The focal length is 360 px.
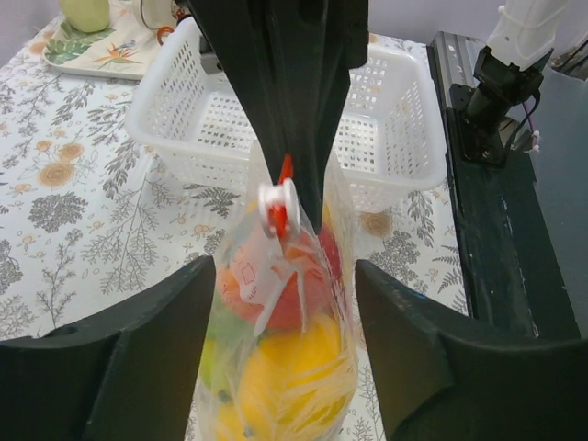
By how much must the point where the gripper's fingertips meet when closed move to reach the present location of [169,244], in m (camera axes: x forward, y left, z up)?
(0.265, 0.134, -0.006)

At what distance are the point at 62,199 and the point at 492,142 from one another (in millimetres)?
626

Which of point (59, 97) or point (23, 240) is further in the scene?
point (59, 97)

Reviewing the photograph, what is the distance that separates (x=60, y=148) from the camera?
1.565 ft

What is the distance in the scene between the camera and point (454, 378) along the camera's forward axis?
62mm

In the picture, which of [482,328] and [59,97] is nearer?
[482,328]

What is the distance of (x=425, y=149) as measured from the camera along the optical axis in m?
0.418

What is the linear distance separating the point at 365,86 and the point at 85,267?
458 mm

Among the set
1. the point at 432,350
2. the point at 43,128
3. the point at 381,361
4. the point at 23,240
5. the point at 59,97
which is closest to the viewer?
the point at 432,350

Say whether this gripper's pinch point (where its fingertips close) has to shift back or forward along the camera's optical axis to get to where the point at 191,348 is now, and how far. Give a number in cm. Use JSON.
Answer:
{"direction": "back", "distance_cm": 3.0}

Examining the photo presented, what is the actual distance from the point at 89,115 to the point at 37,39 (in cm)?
22.5

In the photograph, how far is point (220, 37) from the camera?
0.113 m

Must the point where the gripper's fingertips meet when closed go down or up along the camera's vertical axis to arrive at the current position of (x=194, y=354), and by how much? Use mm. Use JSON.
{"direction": "down", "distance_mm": 26}

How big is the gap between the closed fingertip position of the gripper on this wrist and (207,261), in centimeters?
3.1

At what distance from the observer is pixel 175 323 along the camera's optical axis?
10.2 centimetres

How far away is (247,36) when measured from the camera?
0.112 meters

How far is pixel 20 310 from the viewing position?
35.6cm

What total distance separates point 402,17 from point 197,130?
0.536 meters

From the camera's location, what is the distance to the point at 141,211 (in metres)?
0.436

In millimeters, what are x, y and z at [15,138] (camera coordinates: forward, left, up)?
(478, 365, 115)

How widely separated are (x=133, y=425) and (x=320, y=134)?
11.9cm

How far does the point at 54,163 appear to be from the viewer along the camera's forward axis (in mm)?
462

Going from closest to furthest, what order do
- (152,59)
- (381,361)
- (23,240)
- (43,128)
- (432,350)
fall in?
(432,350)
(381,361)
(23,240)
(43,128)
(152,59)

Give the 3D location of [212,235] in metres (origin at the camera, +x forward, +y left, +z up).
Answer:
(0.428, 0.088, -0.014)

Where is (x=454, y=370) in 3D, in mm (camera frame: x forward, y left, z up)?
(62, -29, -26)

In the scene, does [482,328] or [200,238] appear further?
[200,238]

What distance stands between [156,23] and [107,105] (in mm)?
173
